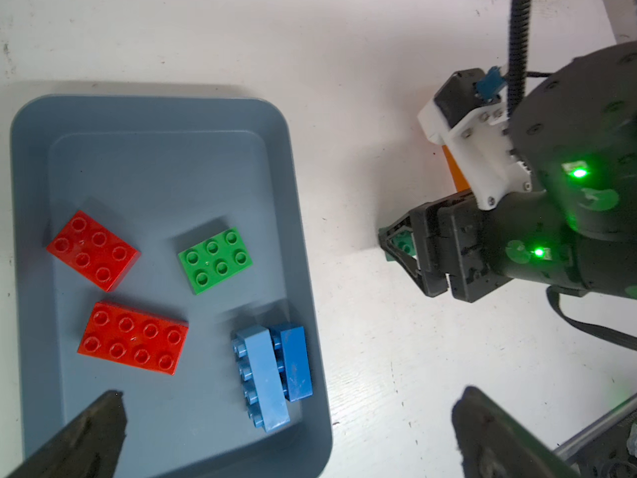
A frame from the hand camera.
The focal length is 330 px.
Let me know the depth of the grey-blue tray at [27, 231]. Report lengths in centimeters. About 19.7 centimeters.
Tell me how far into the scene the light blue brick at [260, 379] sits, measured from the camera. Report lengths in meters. About 0.243 meters.
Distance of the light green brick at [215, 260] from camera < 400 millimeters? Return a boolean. True
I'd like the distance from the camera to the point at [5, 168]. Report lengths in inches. About 8.6 inches.
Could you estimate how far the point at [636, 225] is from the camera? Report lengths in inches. About 5.3 inches.
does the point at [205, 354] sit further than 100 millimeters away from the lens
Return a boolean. True
